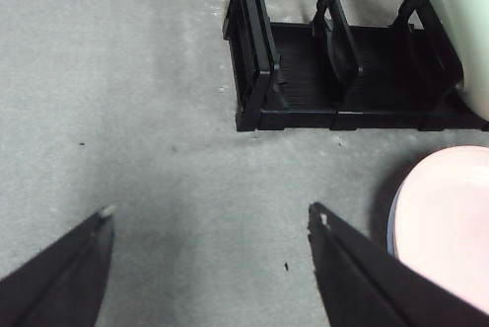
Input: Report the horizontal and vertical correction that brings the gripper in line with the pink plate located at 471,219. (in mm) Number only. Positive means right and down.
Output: (+206, +137)
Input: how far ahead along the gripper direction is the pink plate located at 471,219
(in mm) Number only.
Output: 202
